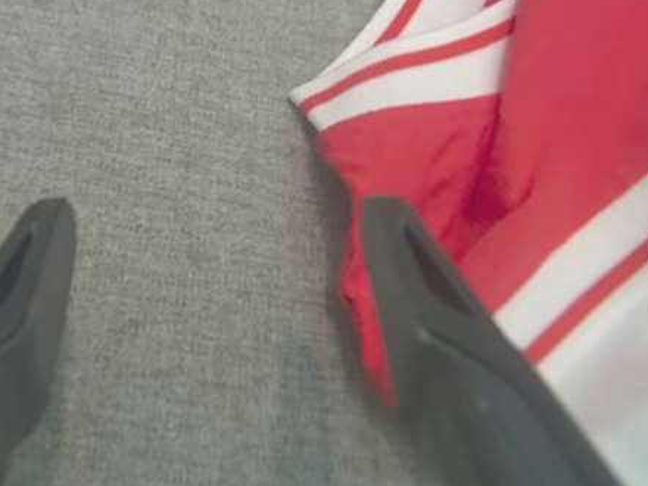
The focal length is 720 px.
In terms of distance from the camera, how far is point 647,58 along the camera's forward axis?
159 mm

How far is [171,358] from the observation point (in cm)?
13.5

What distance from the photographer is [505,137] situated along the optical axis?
0.149 metres

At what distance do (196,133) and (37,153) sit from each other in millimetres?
33

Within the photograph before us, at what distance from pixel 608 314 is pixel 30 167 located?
0.111 m

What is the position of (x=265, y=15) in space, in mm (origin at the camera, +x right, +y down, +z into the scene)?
(-14, -54, 169)

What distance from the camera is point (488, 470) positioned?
7.3 centimetres

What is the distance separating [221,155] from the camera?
15.2 cm

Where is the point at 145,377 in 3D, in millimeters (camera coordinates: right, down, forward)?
(-32, 24, 132)

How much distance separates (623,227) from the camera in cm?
14.8

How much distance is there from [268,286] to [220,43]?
0.057 metres

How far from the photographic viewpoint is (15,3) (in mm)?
150

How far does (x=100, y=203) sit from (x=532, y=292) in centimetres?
8.2

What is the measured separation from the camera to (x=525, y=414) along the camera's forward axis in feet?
0.243

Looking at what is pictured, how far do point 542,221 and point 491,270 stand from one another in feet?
0.047

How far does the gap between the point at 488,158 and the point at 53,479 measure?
0.325 ft

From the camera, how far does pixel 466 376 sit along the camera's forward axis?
78mm

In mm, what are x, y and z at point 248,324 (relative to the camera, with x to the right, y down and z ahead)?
(-15, 15, 142)
